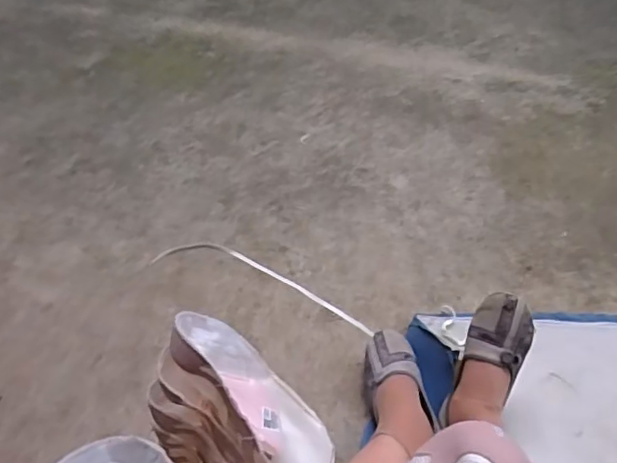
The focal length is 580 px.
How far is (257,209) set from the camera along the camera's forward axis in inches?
46.37

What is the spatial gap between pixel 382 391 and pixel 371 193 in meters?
0.512

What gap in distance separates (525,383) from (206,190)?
0.719 m

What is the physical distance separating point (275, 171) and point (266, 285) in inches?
12.59

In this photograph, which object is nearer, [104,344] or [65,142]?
[104,344]

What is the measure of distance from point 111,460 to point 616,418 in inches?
28.91

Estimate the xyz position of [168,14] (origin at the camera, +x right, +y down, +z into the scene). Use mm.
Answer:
(-414, -642, 1749)

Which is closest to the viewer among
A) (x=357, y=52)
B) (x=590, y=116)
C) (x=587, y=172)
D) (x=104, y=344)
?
(x=104, y=344)

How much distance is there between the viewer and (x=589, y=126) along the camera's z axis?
140.7 cm

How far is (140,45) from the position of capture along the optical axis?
1.620m

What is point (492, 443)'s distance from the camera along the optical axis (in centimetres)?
43.7

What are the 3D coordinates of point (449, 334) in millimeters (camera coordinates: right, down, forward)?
(229, 167, 926)

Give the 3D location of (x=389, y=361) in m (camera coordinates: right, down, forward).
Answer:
(0.119, 0.190, 0.839)

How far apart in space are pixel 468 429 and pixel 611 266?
0.751 metres

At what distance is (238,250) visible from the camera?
1.108m

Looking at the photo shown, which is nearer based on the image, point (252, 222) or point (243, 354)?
point (243, 354)

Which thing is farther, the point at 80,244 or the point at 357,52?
the point at 357,52

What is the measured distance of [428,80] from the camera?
1.516 m

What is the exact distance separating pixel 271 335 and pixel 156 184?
17.79 inches

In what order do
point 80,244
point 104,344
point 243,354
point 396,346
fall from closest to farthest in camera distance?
point 243,354 < point 396,346 < point 104,344 < point 80,244

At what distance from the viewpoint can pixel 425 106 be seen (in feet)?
4.687

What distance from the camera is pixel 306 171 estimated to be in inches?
50.16

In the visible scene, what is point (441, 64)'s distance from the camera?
157.4 cm
